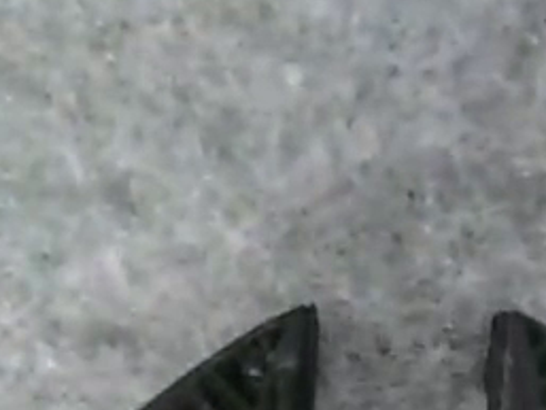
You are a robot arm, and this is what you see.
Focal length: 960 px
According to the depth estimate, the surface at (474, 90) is 4.6 inches from the camera.
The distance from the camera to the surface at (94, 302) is 4.9 inches.
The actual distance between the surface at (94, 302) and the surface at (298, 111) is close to 1.4 inches.
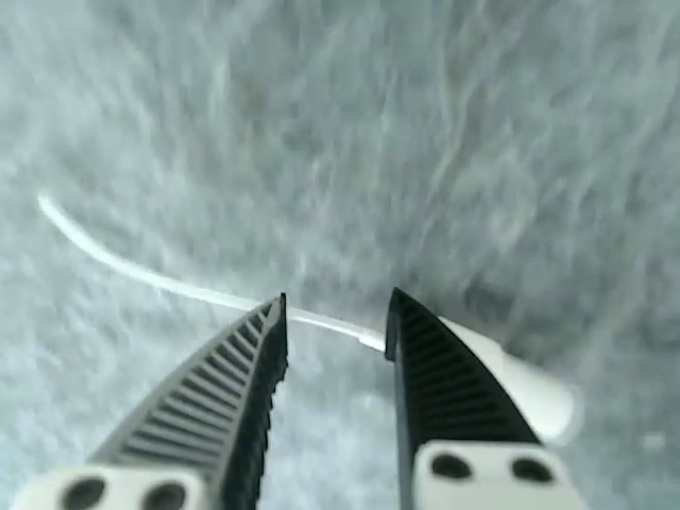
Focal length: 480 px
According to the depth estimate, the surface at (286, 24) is 4.0 inches from the camera.
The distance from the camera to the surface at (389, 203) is 4.6 inches.
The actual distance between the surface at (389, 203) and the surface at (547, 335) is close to 2.4 inches.
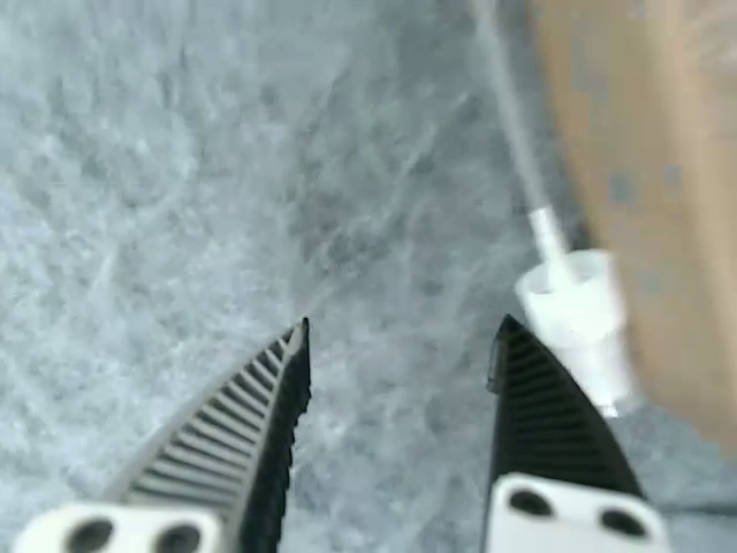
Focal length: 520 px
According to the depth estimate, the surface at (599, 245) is 5.2 inches from the camera.
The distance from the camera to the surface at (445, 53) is 4.9 inches.
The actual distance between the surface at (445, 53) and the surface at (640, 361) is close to 3.5 inches.
